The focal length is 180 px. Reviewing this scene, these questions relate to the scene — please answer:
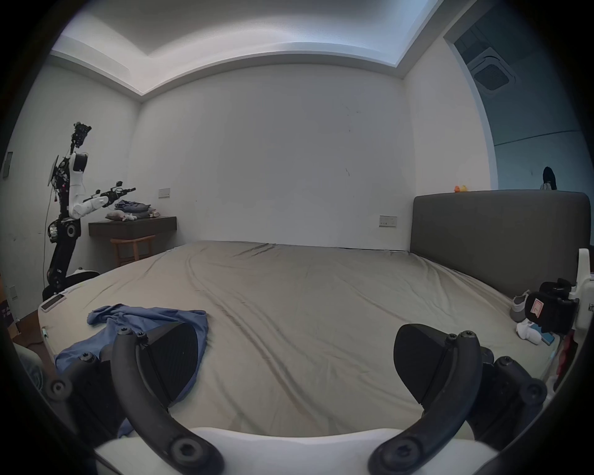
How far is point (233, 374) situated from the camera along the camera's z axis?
0.841 ft

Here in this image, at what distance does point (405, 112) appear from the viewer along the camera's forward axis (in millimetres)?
1210

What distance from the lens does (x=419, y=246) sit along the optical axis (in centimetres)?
123.4

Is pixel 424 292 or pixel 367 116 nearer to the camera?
pixel 424 292

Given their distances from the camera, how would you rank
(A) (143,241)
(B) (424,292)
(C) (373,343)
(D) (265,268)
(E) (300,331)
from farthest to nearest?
(A) (143,241) → (D) (265,268) → (B) (424,292) → (E) (300,331) → (C) (373,343)

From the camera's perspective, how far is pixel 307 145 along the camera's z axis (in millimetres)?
1328

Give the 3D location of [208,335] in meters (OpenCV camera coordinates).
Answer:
(-0.218, 0.240, 0.356)

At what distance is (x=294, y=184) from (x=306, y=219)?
30.6 centimetres

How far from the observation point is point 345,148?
1.320 metres

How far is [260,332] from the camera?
396 millimetres

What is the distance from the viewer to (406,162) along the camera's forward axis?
1301 mm

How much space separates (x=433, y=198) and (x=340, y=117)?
1.021 metres

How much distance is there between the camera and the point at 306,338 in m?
0.385

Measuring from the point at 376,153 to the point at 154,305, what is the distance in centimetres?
173.7

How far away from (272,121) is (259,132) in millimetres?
155

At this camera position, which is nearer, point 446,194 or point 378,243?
point 446,194

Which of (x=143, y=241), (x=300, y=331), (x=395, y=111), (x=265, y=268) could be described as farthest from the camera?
(x=395, y=111)

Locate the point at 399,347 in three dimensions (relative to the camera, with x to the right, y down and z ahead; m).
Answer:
(0.054, 0.059, 0.072)

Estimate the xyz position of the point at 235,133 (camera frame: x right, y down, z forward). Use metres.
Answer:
(-0.546, -0.927, 1.323)

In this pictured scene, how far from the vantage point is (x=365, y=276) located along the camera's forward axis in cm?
81.0

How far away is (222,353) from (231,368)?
0.047 m

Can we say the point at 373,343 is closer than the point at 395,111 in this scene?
Yes

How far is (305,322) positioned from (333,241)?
1048 millimetres
